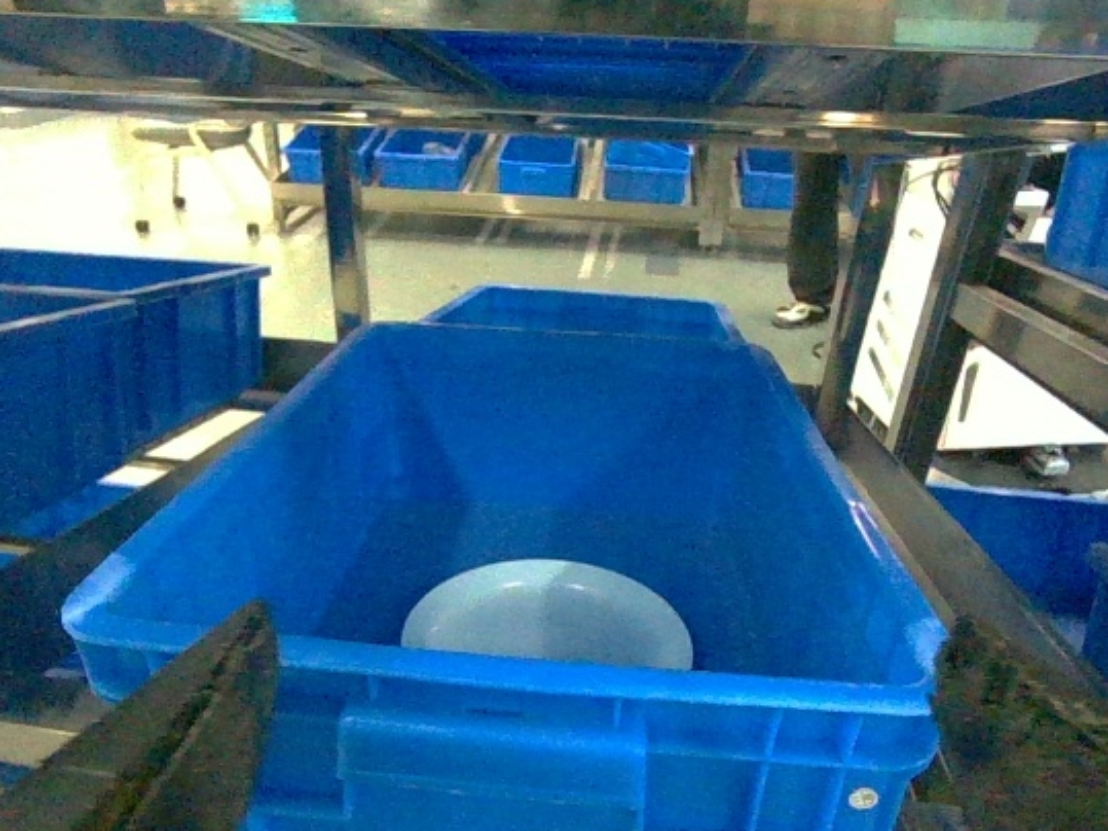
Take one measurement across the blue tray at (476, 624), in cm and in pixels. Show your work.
Actual span ≈ 31.0 cm
Edge pixels: (64, 624), (938, 624)
Apparent span = 938 - 64 = 874 px
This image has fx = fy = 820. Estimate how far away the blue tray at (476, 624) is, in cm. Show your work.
Depth = focal length * actual span / apparent span = 820 * 31.0 / 874 = 29.1 cm
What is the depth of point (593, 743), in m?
0.265
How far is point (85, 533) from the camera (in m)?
0.591
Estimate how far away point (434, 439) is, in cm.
71.4
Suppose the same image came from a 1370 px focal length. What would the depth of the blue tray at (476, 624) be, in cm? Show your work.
Depth = focal length * actual span / apparent span = 1370 * 31.0 / 874 = 48.6 cm
